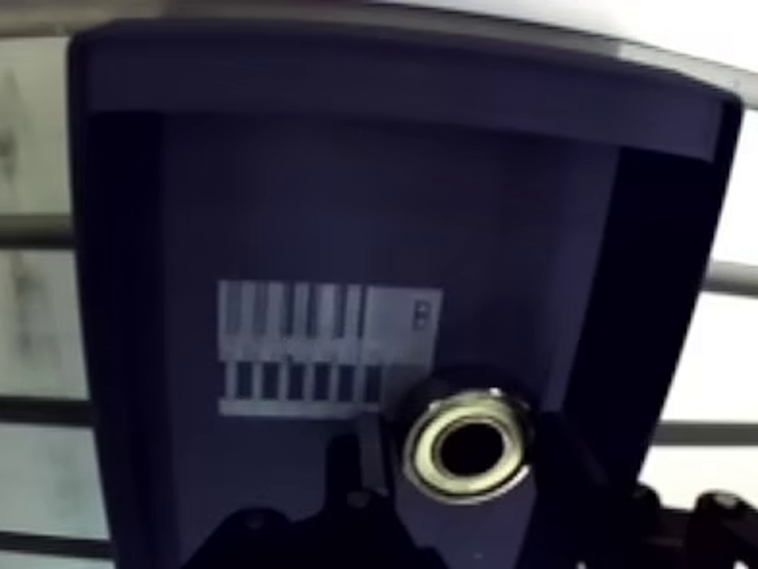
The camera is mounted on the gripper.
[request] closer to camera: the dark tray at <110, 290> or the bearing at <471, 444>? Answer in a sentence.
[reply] Comparing the dark tray at <110, 290> and the bearing at <471, 444>, the smaller distance from the camera belongs to the dark tray.
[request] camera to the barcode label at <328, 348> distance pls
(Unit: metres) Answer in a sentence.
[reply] The camera is separated from the barcode label at <328, 348> by 0.17 m.
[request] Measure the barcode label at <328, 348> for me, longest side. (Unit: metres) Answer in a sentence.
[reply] In real life, the barcode label at <328, 348> is about 0.05 m long.
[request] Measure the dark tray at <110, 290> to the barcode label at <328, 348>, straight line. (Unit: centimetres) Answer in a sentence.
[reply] As the crow flies, the dark tray at <110, 290> to the barcode label at <328, 348> is 5 cm.
